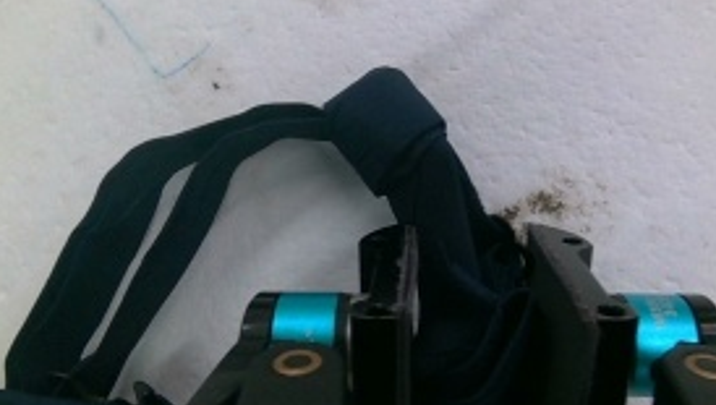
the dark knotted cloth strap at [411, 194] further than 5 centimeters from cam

yes

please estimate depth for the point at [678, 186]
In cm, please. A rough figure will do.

11

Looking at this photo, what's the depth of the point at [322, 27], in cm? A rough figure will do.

13

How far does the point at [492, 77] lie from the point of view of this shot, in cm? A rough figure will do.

12

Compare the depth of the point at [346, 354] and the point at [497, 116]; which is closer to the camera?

point at [346, 354]

